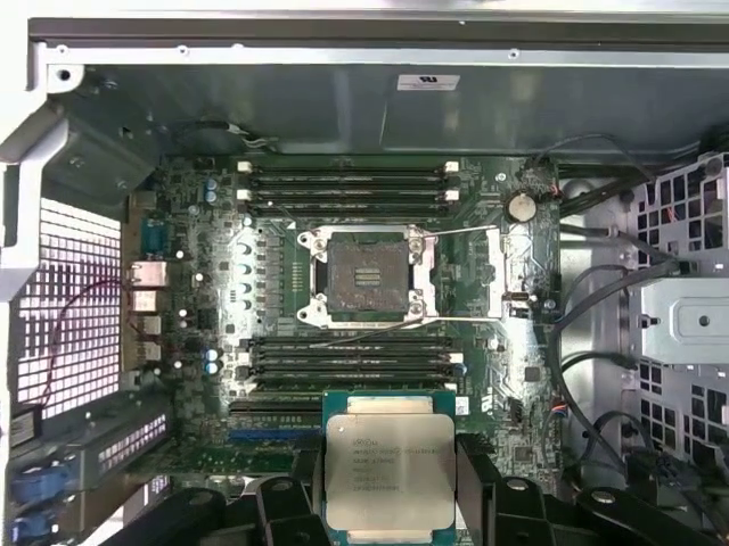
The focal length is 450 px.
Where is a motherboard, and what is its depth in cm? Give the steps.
Location: (297, 278)
Opposite edges: (137, 325), (548, 323)
Span in pixels = √((548 - 137)² + (325 - 323)²) = 411 px
True span ≈ 29.7 cm
Depth = focal length · true span / span in pixels = 450 · 29.7 / 411 = 32.5 cm
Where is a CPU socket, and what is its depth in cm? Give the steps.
Location: (370, 283)
Opposite edges: (310, 277), (429, 277)
Span in pixels = 429 - 310 = 119 px
True span ≈ 8.7 cm
Depth = focal length · true span / span in pixels = 450 · 8.7 / 119 = 32.9 cm
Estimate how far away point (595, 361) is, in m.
0.347
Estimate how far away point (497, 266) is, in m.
0.335
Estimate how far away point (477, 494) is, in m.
0.116
